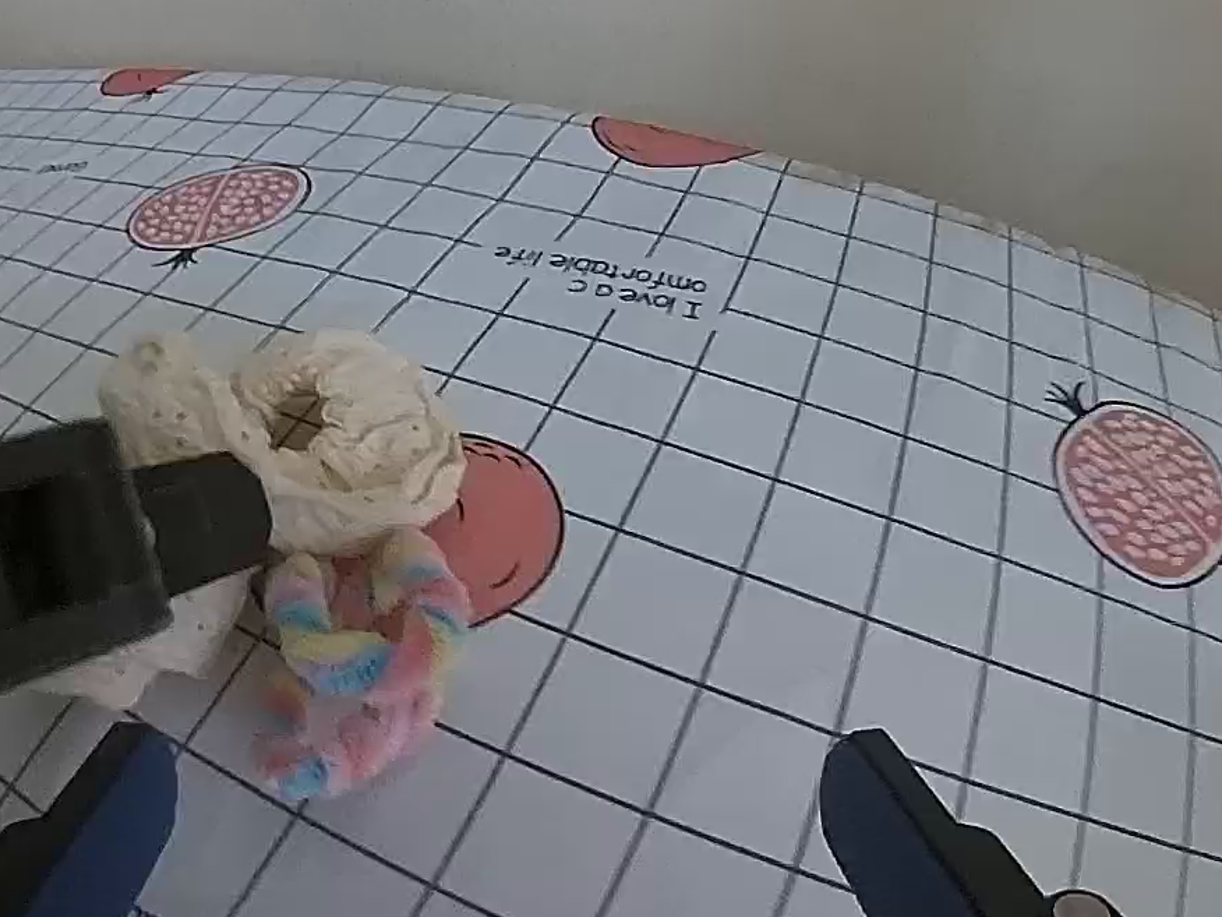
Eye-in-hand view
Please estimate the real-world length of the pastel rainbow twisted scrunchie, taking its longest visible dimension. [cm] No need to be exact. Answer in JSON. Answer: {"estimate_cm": 4}
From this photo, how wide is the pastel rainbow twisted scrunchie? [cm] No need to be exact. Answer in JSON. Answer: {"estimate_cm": 3}
